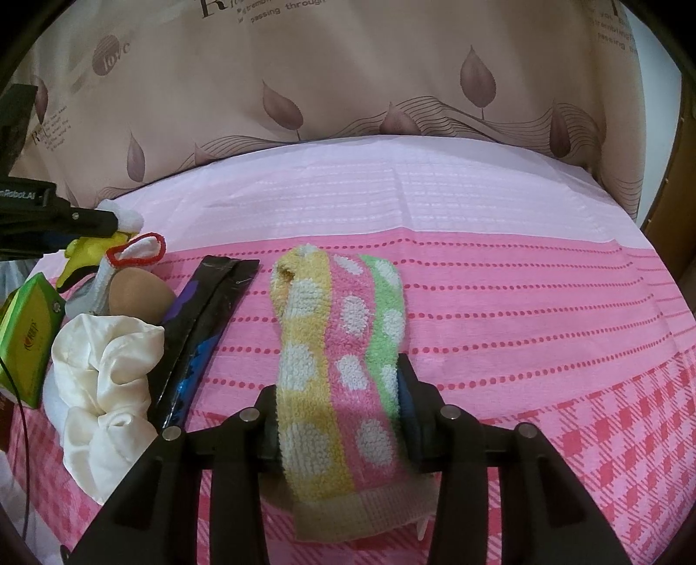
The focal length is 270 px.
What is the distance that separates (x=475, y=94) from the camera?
0.260 meters

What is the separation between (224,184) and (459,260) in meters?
0.272

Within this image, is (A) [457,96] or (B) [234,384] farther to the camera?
(A) [457,96]

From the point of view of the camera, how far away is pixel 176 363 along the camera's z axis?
12.0cm

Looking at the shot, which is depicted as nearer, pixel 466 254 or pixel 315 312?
pixel 315 312

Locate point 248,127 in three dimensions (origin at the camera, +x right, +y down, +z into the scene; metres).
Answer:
(-0.139, -0.234, 0.305)

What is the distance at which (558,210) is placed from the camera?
7.90 inches

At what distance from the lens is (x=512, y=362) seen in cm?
11.8

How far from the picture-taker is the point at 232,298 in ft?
0.524

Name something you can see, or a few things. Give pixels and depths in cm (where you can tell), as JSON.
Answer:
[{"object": "leaf-print curtain", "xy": [348, 87], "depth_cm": 25.6}, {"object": "red-trimmed white sock", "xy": [139, 250], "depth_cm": 14.9}, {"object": "brown egg-shaped sponge", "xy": [135, 291], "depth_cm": 12.8}, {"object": "white scrunched cloth", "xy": [109, 370]}]

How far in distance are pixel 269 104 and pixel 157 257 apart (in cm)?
25.1

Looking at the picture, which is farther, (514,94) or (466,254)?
(514,94)

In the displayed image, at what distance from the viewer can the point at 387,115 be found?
28.8 centimetres

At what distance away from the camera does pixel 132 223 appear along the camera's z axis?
0.149 metres

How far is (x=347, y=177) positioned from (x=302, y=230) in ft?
0.294

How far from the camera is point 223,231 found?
216 millimetres

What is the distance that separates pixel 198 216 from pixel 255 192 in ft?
0.219

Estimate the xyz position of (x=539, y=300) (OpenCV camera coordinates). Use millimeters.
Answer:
(124, 4, 140)
